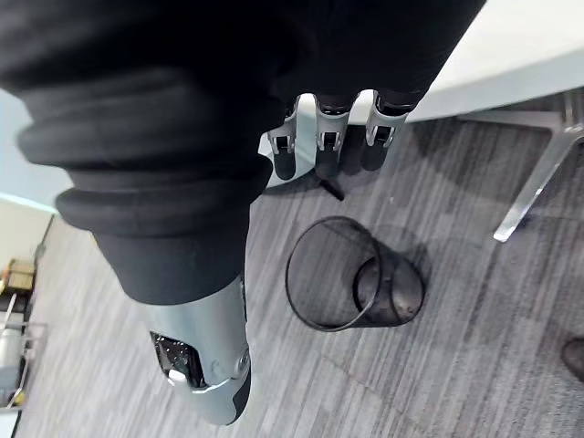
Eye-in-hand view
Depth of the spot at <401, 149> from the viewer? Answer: The spot at <401, 149> sits 79.1 cm from the camera.
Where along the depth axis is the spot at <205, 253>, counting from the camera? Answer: The camera sees the spot at <205, 253> at a depth of 6.2 cm.
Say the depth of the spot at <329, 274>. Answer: The z-distance from the camera to the spot at <329, 274> is 82.7 cm.
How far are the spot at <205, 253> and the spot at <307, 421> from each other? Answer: In the real scene, the spot at <205, 253> and the spot at <307, 421> are separated by 85.4 cm, point to point.
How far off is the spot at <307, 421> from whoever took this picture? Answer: The distance from the camera to the spot at <307, 421> is 74.1 cm.
